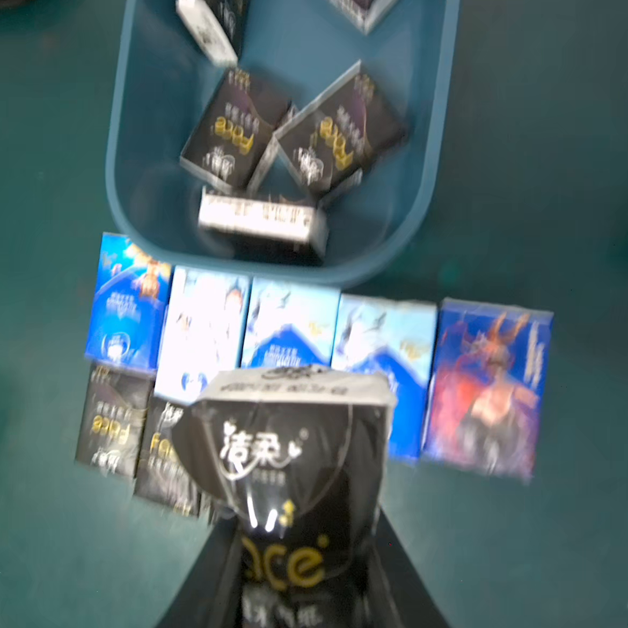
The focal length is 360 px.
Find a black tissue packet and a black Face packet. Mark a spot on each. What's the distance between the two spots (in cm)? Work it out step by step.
Black tissue packet: pixel (224, 152), depth ≈ 22.1 cm
Black Face packet: pixel (349, 127), depth ≈ 20.2 cm
Gap across the image ≈ 7.3 cm
Depth gap = 22.1 − 20.2 = 1.9 cm
Straight-line distance = √(gap across the image² + depth gap²) = √(7.3² + 1.9²) = 7.5 cm
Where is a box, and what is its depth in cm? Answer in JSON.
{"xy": [493, 342], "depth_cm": 18.3}
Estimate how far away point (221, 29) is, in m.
0.211
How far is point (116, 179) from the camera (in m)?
0.187
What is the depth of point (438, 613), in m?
0.061
